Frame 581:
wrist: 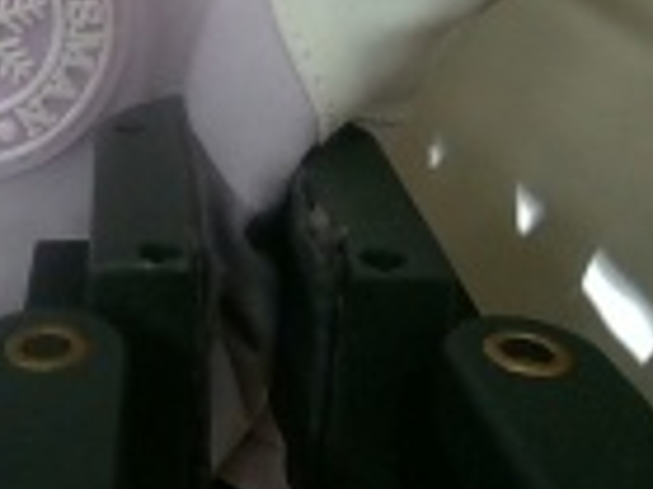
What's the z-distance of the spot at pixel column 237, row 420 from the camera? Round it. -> about 10 cm
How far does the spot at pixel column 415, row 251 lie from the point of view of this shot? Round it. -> about 8 cm
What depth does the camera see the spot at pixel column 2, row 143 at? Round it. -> about 9 cm
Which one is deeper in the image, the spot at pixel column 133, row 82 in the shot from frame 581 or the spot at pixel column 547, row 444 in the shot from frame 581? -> the spot at pixel column 133, row 82 in the shot from frame 581
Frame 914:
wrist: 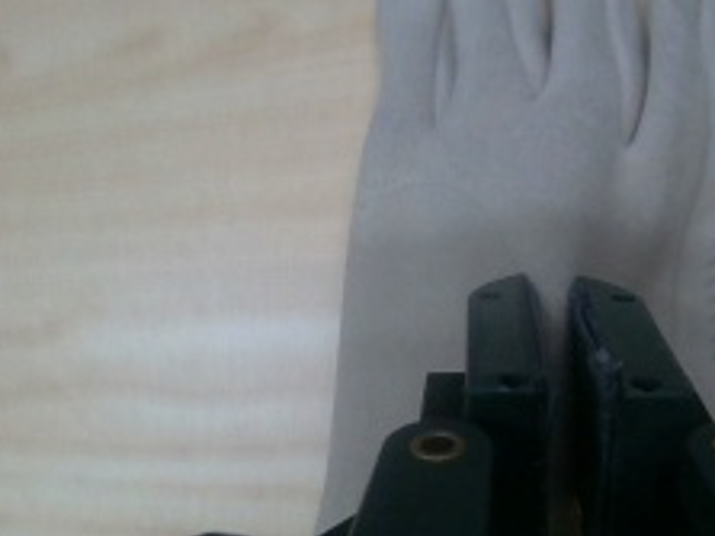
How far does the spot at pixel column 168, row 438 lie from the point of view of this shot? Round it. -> about 15 cm
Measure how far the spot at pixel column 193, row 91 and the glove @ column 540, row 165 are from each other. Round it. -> about 12 cm
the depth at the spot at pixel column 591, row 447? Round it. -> about 8 cm
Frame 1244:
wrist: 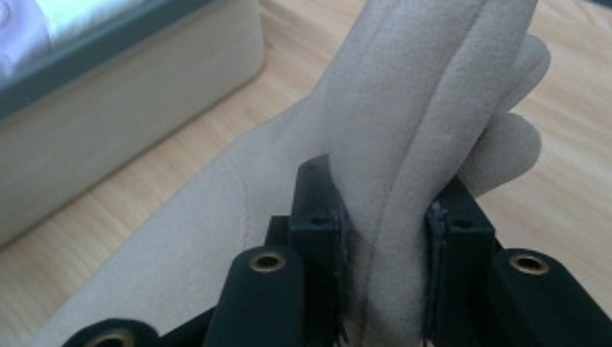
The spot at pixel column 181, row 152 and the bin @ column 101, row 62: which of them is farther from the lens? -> the spot at pixel column 181, row 152
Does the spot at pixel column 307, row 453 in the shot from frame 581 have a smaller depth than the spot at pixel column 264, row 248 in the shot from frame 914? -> yep
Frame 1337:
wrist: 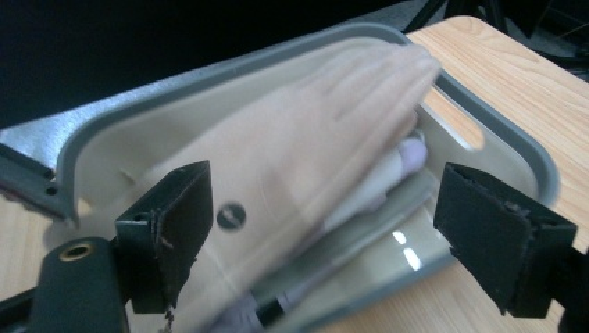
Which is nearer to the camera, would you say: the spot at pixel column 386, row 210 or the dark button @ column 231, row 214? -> the dark button @ column 231, row 214
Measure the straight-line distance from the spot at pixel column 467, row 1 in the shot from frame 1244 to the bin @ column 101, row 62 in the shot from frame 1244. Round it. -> about 19 cm
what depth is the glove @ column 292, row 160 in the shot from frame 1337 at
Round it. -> about 17 cm
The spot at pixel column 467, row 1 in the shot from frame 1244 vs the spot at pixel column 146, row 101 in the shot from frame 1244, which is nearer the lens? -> the spot at pixel column 467, row 1 in the shot from frame 1244
